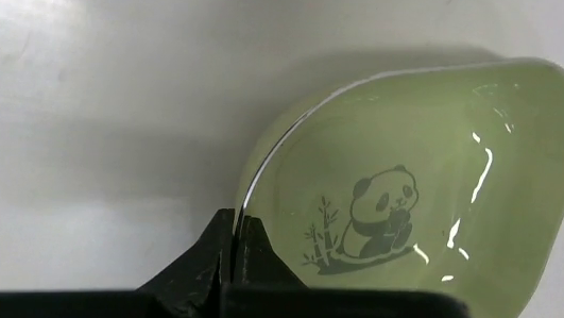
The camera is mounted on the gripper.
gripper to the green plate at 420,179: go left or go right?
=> right
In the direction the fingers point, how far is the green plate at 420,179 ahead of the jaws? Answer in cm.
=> 3.4 cm
